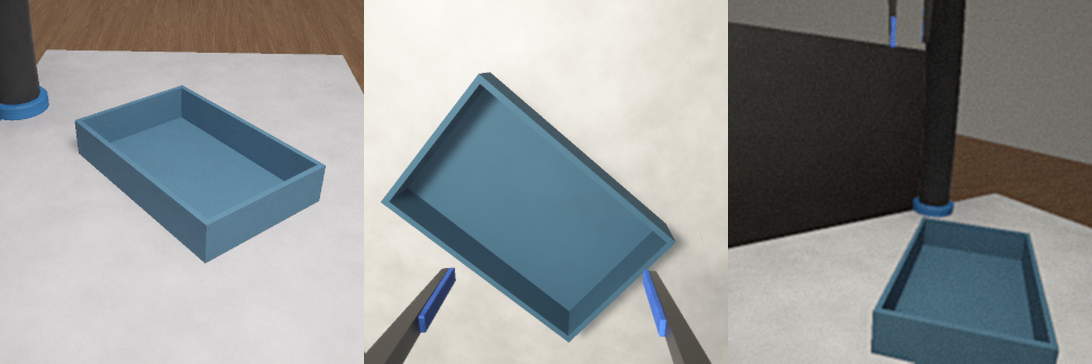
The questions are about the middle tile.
Operator: what is distance of the bin at <527, 209> to the camera
Robot: Somewhere near 46.5 cm.
Operator: Is the surface at <557, 94> nearer than 20 cm to the camera or not? True or false?
Robot: False
Operator: Need depth of the surface at <614, 226> from the camera.
Robot: 46.2 cm.
Operator: I want to know how far the surface at <409, 86> is from the surface at <557, 94>.
Robot: Straight line: 16.2 cm.
